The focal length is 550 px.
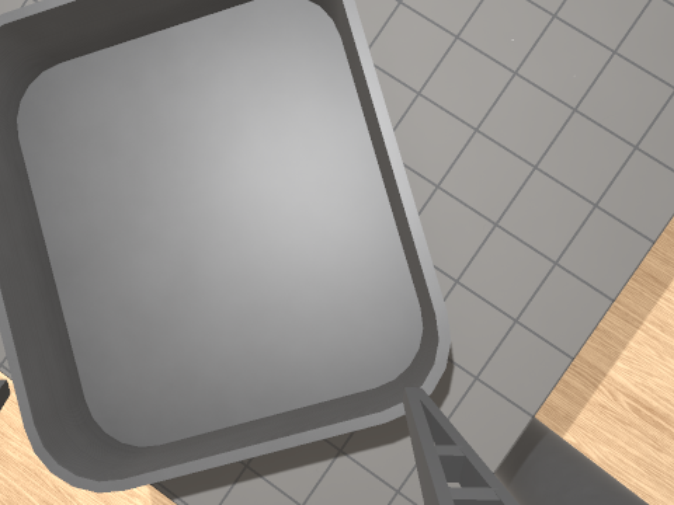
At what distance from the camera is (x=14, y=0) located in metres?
0.410

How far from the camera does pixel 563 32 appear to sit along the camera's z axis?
402 millimetres

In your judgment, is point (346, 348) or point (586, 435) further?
point (586, 435)

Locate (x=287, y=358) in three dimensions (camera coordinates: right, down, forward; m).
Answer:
(-0.036, 0.076, 0.393)

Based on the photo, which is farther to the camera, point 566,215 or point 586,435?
point 586,435

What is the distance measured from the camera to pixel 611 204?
1.302ft

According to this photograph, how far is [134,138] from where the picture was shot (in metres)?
0.401

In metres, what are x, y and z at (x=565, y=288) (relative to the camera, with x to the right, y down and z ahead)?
(0.157, 0.025, 0.395)

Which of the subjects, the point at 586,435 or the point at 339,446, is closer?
the point at 339,446

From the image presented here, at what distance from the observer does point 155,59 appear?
15.88 inches

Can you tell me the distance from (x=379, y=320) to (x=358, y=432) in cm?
8.1

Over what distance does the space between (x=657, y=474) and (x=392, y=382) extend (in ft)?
3.852

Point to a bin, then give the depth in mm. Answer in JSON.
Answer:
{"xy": [191, 230], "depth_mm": 398}

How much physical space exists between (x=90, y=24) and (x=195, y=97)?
0.276 feet

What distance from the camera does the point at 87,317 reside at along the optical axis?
0.397m

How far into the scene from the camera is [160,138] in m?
0.401

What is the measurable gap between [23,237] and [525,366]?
0.361 metres

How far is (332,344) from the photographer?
15.49 inches
